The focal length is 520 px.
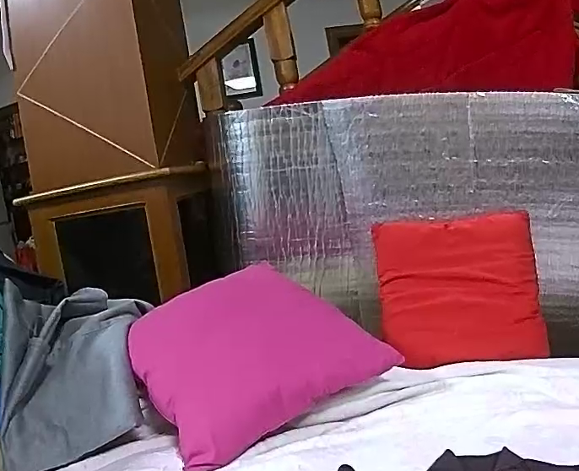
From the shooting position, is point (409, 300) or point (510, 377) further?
point (409, 300)

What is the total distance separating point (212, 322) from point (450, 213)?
702 millimetres

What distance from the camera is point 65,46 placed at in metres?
1.148

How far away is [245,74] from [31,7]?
12.262 ft

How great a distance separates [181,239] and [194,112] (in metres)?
0.403

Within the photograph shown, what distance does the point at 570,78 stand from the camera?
3.655 ft

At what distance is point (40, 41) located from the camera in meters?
1.156

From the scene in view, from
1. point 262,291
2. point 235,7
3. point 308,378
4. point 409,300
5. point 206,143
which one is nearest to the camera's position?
point 308,378

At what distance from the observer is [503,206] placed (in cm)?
123.5

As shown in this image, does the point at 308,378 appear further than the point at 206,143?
No

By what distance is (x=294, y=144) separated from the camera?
129.8cm

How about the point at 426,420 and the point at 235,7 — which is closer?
the point at 426,420

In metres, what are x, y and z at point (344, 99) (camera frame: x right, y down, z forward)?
(0.143, -0.336, 1.247)

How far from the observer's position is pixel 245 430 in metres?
0.736

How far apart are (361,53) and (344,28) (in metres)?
3.347

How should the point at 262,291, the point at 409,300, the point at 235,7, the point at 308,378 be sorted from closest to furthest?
the point at 308,378
the point at 262,291
the point at 409,300
the point at 235,7

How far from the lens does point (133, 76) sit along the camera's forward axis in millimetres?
1141

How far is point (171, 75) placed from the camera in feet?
4.248

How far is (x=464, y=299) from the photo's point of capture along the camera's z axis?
111.2 centimetres

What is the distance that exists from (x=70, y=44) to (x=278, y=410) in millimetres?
988

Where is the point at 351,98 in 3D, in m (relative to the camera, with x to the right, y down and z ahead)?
(0.159, -0.339, 1.246)

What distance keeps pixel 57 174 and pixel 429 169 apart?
918mm

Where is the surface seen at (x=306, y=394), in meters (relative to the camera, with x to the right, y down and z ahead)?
(0.030, 0.243, 0.776)
